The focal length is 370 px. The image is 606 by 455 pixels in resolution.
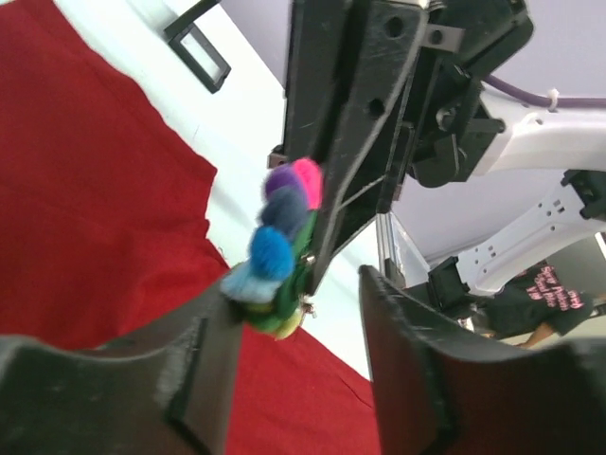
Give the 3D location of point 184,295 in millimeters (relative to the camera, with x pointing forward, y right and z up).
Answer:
(268, -89, -47)

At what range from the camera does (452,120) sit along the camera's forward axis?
0.263 m

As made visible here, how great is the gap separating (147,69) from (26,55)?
0.114m

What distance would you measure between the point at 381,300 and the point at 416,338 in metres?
0.028

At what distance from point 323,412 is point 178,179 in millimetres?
253

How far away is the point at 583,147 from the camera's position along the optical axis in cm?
31.7

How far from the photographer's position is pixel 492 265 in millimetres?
509

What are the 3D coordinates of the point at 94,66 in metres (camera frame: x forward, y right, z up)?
(0.281, -0.163, 0.125)

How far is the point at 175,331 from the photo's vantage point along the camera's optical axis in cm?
8.3

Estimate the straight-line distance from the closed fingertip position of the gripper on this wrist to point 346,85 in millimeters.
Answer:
83

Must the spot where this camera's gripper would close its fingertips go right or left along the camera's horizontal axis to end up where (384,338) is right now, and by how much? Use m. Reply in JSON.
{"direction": "right", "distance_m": 0.022}

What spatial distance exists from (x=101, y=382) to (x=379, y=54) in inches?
5.88

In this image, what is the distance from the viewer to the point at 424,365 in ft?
0.215

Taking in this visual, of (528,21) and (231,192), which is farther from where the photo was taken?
(231,192)

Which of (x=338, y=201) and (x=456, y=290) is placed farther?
(x=456, y=290)

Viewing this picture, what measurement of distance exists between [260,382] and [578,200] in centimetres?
38.9

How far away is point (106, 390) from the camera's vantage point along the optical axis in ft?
0.162

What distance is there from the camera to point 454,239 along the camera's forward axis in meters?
0.928

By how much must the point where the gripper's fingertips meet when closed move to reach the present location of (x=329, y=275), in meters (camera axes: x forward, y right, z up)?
(0.337, 0.032, -0.041)

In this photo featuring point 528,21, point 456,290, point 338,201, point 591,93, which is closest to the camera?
point 338,201

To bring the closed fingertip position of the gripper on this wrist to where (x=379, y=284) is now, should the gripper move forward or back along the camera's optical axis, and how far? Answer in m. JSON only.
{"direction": "back", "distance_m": 0.031}

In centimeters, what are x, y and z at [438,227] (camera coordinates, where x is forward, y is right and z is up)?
(90.8, 32.6, 0.8)

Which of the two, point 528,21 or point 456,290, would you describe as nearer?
point 528,21

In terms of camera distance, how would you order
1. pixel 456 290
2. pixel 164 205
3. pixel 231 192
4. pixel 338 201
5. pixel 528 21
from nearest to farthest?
pixel 338 201
pixel 528 21
pixel 164 205
pixel 231 192
pixel 456 290

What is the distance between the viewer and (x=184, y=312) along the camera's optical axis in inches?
3.78

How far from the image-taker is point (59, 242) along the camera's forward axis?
8.21 inches

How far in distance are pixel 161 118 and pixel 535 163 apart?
1.093 feet
